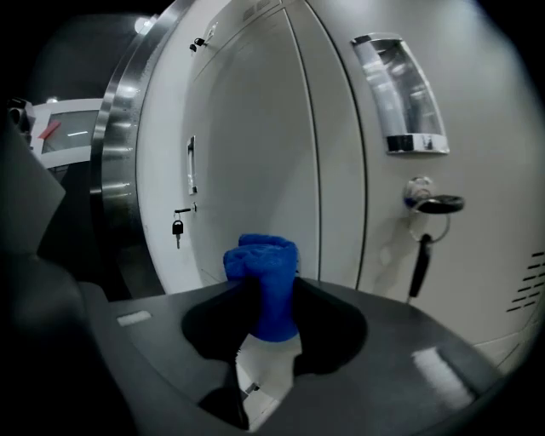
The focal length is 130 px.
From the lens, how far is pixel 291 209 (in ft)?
0.346

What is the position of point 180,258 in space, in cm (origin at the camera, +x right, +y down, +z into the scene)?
(-23.4, 10.8, 27.6)

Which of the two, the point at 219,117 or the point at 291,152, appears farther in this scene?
the point at 219,117

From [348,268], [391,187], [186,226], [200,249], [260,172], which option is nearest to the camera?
[391,187]

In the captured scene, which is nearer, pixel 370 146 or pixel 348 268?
pixel 370 146

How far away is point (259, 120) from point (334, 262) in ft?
0.473

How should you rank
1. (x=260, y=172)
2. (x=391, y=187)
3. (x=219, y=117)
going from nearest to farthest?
(x=391, y=187), (x=260, y=172), (x=219, y=117)

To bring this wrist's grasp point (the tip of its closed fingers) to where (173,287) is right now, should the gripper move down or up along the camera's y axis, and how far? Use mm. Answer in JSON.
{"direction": "down", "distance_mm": 133}

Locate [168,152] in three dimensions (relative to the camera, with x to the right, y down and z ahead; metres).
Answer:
(-0.261, -0.158, 0.246)

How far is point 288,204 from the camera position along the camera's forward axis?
0.107m

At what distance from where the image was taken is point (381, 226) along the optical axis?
2.69 inches

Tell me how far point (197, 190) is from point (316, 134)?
0.212 meters

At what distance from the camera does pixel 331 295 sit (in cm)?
6.1

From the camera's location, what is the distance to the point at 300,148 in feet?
0.300

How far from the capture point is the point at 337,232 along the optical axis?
0.283ft

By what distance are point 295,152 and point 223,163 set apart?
10.0cm

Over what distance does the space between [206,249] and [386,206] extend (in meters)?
0.264

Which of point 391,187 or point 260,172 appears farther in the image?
point 260,172

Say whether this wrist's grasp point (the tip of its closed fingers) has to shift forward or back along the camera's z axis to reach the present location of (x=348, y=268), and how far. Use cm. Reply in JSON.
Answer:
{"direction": "back", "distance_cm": 2.2}

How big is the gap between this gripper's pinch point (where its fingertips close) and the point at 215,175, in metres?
0.145

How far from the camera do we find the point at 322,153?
0.083 m

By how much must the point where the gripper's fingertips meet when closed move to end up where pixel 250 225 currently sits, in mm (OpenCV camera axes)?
(-18, -43, 32)

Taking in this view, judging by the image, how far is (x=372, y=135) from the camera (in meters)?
0.061

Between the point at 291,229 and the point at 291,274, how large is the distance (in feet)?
0.121

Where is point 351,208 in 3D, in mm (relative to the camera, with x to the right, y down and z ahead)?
(52, -5, 78)

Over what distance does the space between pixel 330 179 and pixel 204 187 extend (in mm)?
185

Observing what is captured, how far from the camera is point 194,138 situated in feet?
0.643
